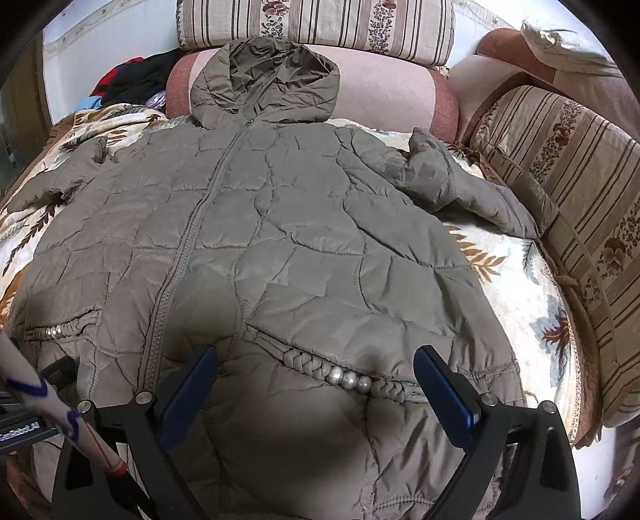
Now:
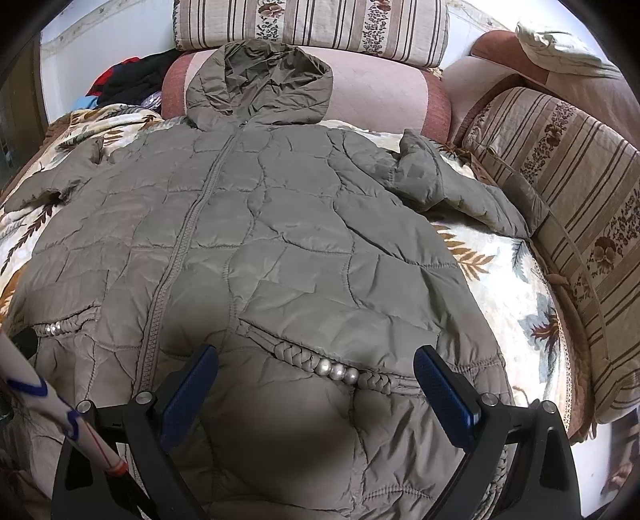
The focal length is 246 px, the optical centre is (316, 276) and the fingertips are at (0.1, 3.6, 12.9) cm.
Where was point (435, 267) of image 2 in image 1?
[448, 269]
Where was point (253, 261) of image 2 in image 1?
[260, 263]
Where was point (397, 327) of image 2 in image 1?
[412, 332]
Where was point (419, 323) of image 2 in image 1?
[433, 328]
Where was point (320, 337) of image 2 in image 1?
[333, 344]
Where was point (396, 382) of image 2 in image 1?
[410, 390]
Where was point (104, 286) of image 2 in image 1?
[106, 289]
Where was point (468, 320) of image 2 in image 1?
[483, 324]
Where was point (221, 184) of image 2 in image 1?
[227, 183]
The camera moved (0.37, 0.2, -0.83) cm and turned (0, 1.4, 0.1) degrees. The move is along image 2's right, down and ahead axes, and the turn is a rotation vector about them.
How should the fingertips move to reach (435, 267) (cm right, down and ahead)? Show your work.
Same point in image 1: (448, 269)
Lens distortion: too large to triangulate
Depth ≈ 20.4 cm
Right of the camera ≈ 10.8 cm
Down from the camera ≈ -0.8 cm
From the fingertips = (right, down, depth) - fingertips = (10.8, -0.8, 20.4) - (0.1, 3.6, 12.9) = (10.7, -4.4, 7.5) cm
Between the fingers? no
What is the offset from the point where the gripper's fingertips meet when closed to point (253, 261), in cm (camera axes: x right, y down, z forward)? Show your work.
Same point in image 1: (260, 263)
Lens distortion: small
Without the rotation = (260, 263) rotated by (0, -1.4, -0.1) degrees = (254, 263)
Shift in y = 263 - 261 = 2 px, too small to triangulate
Depth ≈ 18.8 cm
Right of the camera ≈ -5.0 cm
Down from the camera ≈ -1.1 cm
From the fingertips = (right, down, depth) - fingertips = (-5.0, -1.1, 18.8) - (0.1, 3.6, 12.9) = (-5.1, -4.7, 5.9) cm
Between the fingers? no
